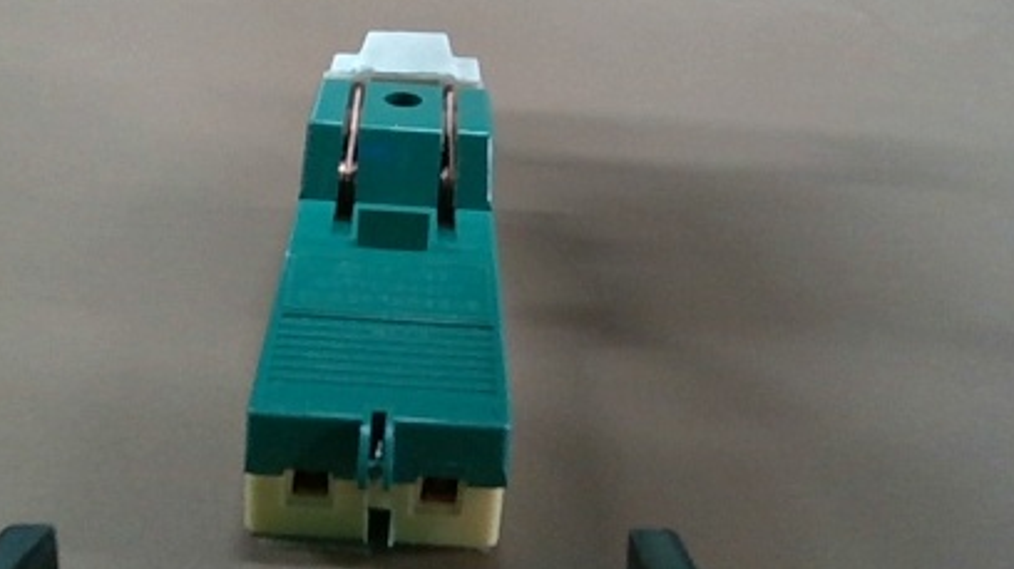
Q1. How wide does the hand have to open to take the switch located at (x=381, y=309)?
[A] 2.0 cm [B] 0.9 cm [C] 4.2 cm [D] 0.4 cm
A1. C

Q2. the depth at the switch located at (x=381, y=309)?
[A] 17.9 cm [B] 53.2 cm [C] 25.7 cm [D] 37.0 cm
A2. A

